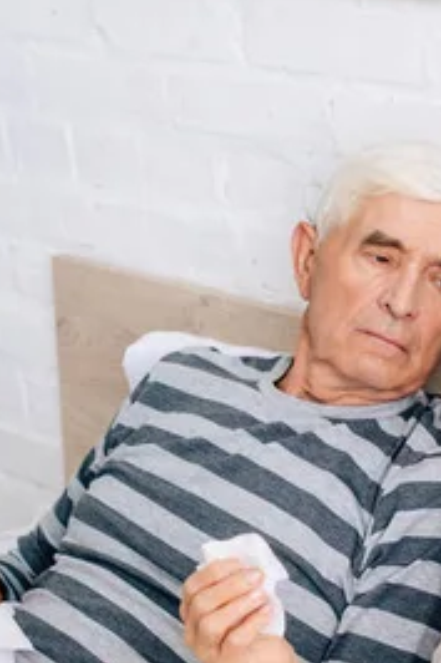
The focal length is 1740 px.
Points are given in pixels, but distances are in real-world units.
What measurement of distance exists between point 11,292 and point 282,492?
0.77 m

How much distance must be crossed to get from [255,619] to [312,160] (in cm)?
75

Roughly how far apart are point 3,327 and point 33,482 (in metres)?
0.23

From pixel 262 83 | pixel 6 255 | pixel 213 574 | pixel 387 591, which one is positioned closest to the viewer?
pixel 213 574

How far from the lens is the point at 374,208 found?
6.05 ft

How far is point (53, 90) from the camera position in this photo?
229cm

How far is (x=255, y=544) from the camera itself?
4.64 feet

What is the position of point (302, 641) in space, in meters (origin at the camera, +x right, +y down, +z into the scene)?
(0.08, 0.31, 1.72)

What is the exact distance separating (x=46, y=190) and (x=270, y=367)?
20.5 inches

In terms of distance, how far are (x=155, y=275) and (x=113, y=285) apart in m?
0.07

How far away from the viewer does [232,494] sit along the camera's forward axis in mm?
1854

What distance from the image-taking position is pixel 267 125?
2038mm

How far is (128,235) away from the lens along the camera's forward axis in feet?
7.43

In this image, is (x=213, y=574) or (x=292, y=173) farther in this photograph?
(x=292, y=173)

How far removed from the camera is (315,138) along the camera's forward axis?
1998 millimetres

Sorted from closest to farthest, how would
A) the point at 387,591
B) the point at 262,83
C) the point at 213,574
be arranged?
the point at 213,574 < the point at 387,591 < the point at 262,83

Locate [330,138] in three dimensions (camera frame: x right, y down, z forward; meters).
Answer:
(0.12, -0.22, 1.98)

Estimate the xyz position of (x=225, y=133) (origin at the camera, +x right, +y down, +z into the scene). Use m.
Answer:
(0.01, -0.24, 2.09)

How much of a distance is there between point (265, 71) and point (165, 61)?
0.17 m

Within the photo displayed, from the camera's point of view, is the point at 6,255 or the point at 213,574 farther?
the point at 6,255

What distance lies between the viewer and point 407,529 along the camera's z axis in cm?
175

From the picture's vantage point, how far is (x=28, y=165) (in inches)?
93.1

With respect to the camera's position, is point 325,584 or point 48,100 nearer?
point 325,584
